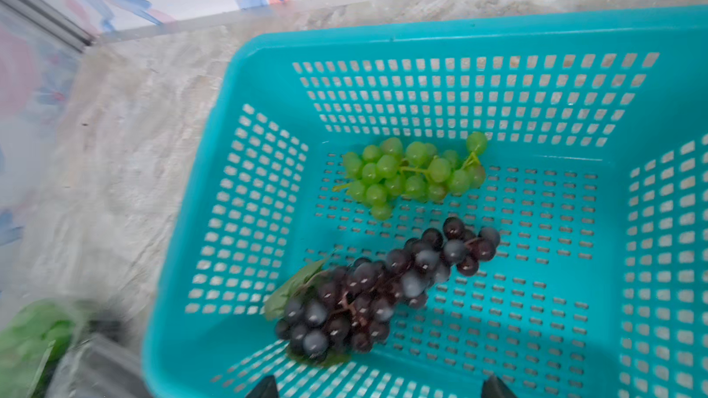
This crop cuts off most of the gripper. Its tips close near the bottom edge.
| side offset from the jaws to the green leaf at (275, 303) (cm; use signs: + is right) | -10 |
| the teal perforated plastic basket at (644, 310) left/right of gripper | right |
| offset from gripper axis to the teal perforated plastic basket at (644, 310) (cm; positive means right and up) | 17, -5 |
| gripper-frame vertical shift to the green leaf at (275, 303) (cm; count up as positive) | -9 |
